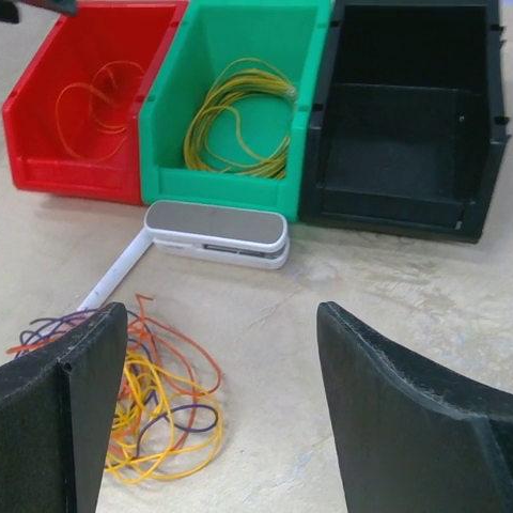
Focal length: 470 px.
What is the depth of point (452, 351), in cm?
29.8
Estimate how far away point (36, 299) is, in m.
0.368
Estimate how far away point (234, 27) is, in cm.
40.0
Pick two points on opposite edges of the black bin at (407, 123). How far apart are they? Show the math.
Actual span ≈ 11.9 cm
Opposite edges: (314, 101), (506, 124)
Span in the image = √((506 - 314)² + (124 - 101)²) = 193 px
